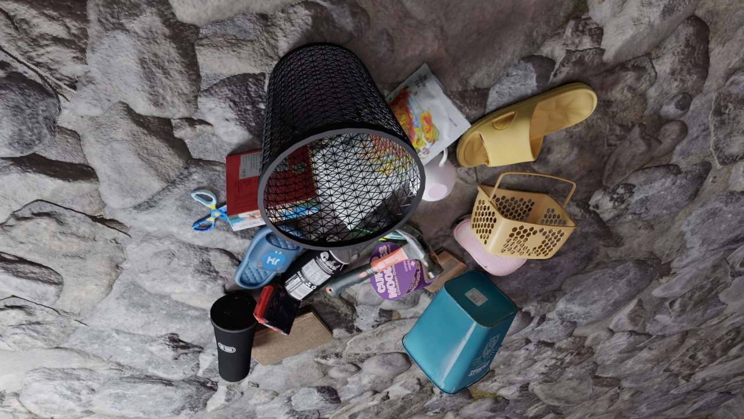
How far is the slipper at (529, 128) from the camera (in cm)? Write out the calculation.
Edge pixels: (456, 157), (596, 104)
Real size across the view ≈ 26.7 cm
Size in the image = √((596 - 456)² + (157 - 104)²) = 150 px
Focal length ≈ 530 px
Depth = focal length · real size / size in the image = 530 · 26.7 / 150 = 94.3 cm
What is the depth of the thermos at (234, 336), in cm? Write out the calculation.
Edge pixels: (231, 292), (238, 381)
Real size across the view ≈ 20.2 cm
Size in the image = √((238 - 231)² + (381 - 292)²) = 89 px
Depth = focal length · real size / size in the image = 530 · 20.2 / 89 = 120.3 cm
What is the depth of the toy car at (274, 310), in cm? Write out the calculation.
Edge pixels: (257, 300), (295, 316)
Real size across the view ≈ 9.1 cm
Size in the image = √((295 - 257)² + (316 - 300)²) = 41 px
Depth = focal length · real size / size in the image = 530 · 9.1 / 41 = 117.6 cm
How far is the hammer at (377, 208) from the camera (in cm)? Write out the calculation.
Edge pixels: (318, 197), (423, 193)
Real size across the view ≈ 20.5 cm
Size in the image = √((423 - 318)² + (197 - 193)²) = 105 px
Depth = focal length · real size / size in the image = 530 · 20.5 / 105 = 103.5 cm
